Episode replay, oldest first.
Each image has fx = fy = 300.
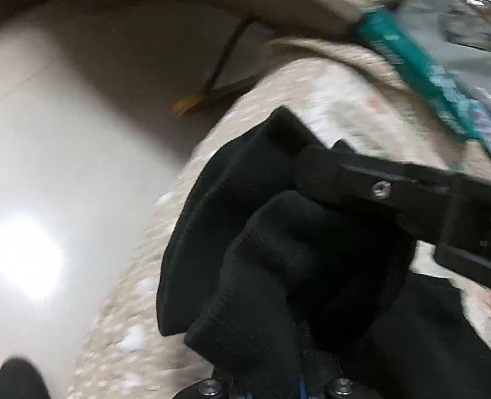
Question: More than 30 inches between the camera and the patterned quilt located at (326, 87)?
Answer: nope

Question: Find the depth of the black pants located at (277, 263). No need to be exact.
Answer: about 4 inches

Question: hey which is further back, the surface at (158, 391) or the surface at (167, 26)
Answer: the surface at (167, 26)

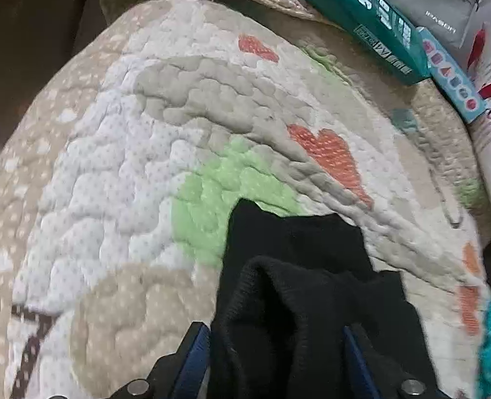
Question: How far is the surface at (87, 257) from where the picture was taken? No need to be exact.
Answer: about 5 inches

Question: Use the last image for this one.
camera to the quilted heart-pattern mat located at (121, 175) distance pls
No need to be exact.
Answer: about 6 inches

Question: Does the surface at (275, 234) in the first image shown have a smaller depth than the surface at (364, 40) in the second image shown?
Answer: yep

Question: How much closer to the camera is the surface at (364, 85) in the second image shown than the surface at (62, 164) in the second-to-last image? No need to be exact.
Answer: 5 inches

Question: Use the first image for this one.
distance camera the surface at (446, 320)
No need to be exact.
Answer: about 9 inches

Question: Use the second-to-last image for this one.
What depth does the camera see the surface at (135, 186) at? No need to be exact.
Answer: about 22 inches

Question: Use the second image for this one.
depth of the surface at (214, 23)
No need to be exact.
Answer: about 10 inches

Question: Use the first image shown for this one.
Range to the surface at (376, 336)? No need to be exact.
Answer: about 8 inches

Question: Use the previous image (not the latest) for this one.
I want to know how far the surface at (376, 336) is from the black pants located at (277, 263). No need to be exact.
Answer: about 6 inches

